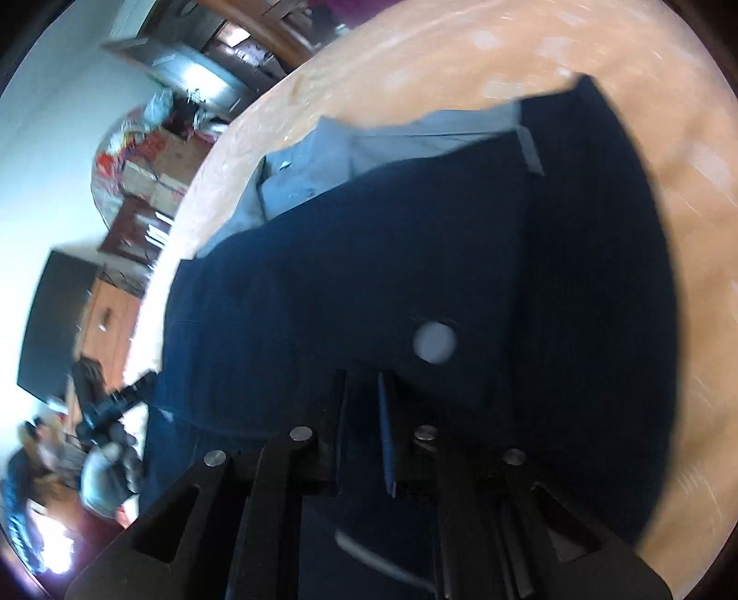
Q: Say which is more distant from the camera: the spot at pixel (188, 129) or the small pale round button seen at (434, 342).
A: the spot at pixel (188, 129)
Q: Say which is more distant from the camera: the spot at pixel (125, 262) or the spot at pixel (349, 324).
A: the spot at pixel (125, 262)
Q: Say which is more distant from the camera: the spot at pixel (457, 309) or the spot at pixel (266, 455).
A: the spot at pixel (457, 309)
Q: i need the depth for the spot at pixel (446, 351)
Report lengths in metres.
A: 0.118 m
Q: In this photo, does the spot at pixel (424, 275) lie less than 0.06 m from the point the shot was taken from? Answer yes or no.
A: no
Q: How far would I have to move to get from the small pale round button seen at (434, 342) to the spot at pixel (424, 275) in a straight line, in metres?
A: 0.033 m
